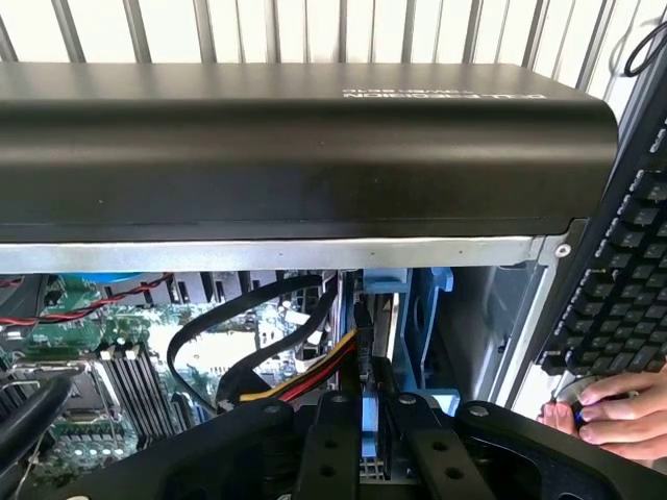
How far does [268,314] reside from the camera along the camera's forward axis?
13.51 inches

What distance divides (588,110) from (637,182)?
22.0 centimetres

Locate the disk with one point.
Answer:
(373, 421)

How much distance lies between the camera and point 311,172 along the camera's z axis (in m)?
0.113

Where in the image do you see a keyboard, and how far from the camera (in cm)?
(625, 281), 32.4 cm

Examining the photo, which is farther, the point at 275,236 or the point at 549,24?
the point at 549,24

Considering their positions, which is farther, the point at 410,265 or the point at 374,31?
the point at 374,31

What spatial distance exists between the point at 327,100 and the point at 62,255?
3.69 inches

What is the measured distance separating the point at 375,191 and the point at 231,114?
4.5cm

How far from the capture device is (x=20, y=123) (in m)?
0.107

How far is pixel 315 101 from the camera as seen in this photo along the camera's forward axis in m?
0.114

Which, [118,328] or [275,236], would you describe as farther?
[118,328]

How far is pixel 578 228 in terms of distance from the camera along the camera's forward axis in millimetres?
128

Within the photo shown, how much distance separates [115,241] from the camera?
124 millimetres

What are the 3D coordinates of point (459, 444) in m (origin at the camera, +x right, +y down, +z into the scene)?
(0.026, 0.039, 0.084)

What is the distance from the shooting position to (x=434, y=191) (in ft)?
0.387

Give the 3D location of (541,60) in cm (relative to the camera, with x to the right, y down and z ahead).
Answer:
(13.3, -12.4, 26.0)

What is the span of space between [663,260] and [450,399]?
23.7 cm

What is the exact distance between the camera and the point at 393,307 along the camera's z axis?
0.554ft
